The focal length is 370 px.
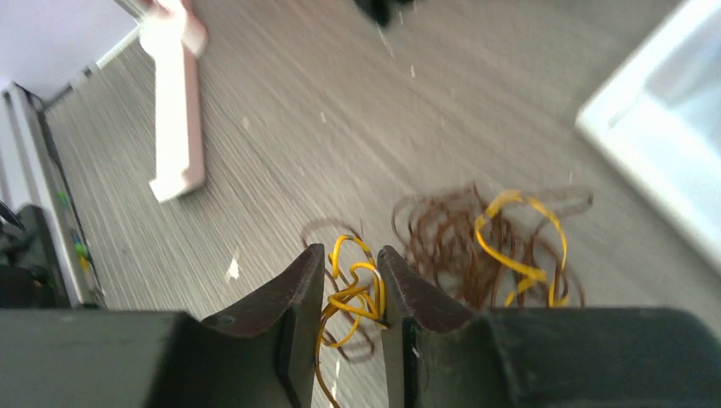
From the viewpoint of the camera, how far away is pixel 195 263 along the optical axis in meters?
0.26

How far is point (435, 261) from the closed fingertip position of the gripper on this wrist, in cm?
7.9

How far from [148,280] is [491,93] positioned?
0.28 m

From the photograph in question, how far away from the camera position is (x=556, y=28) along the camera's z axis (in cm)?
24.1

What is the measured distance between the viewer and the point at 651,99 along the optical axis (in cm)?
16.1

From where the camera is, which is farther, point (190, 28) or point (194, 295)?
point (190, 28)

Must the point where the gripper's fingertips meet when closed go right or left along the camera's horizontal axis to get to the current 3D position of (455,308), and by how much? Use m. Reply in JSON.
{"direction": "right", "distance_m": 0.025}

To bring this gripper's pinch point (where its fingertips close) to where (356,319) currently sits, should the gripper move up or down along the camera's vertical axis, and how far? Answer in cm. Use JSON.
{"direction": "down", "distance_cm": 4.6}

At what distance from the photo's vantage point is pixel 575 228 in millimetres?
194

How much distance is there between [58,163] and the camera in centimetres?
36.9

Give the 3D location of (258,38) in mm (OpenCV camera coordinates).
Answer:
(-89, -155, 334)

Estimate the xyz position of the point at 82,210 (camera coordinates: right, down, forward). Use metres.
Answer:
(-0.245, 0.002, 0.325)

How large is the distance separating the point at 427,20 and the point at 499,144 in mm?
121

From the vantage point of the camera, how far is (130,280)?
0.909 feet

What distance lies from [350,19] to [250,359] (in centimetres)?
31.2

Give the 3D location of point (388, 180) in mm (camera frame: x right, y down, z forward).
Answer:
(21, -18, 239)

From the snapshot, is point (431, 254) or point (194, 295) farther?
point (194, 295)

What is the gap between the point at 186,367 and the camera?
37 millimetres

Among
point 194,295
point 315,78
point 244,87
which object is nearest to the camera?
point 194,295

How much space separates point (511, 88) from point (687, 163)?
109mm

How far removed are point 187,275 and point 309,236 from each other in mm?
97

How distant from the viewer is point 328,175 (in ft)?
0.84

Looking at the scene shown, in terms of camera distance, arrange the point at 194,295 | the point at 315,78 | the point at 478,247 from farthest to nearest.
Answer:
the point at 315,78
the point at 194,295
the point at 478,247

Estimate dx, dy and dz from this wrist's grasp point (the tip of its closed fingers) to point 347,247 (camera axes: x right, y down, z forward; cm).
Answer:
(-0.2, 0.7, 8.2)

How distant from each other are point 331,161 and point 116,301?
0.632ft

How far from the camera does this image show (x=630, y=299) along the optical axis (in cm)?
17.5

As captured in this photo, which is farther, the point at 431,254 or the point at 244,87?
the point at 244,87
